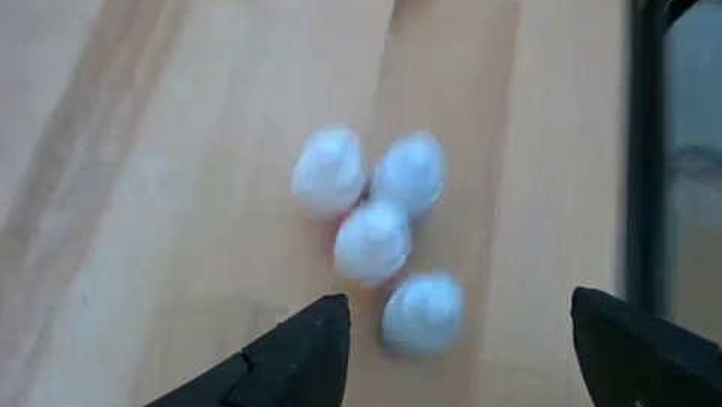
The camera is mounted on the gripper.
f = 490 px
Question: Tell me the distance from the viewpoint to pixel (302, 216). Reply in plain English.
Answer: Estimated at 15.2 cm.

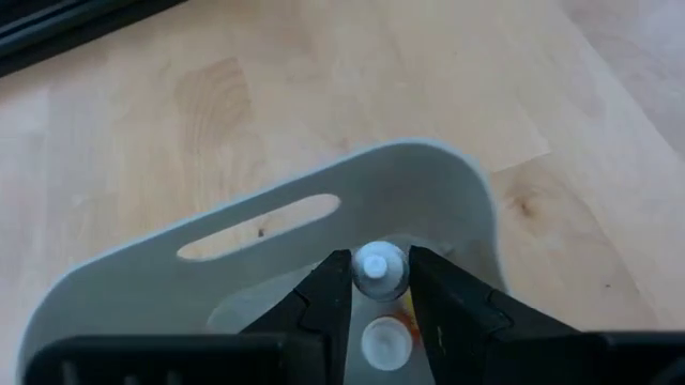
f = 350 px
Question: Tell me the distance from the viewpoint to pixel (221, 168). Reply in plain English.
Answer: Estimated at 19.1 cm.

